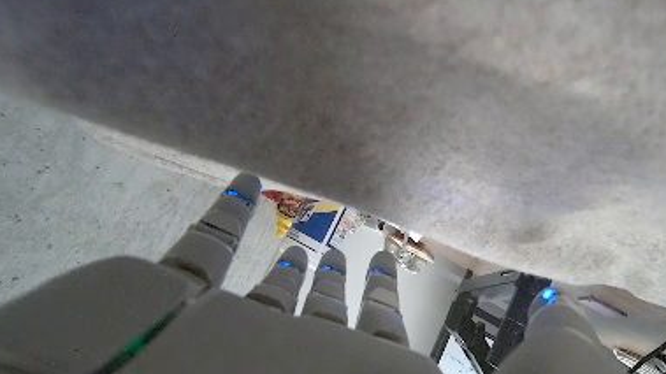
In this image, the depth of the spot at pixel <603, 232> is roughly 16 cm.
The camera is separated from the spot at pixel <431, 88> by 8 cm.
From where the picture was taken, the spot at pixel <101, 13> is about 7 cm away.
The spot at pixel <81, 223> is at a depth of 49 cm.
In camera coordinates, the spot at pixel <348, 64> has a depth of 8 cm.
Relative to the camera, the spot at pixel <338, 106> sits at a depth of 9 cm.
The straight-line distance between the spot at pixel <338, 106> and the spot at pixel <431, 88> is 2 cm.
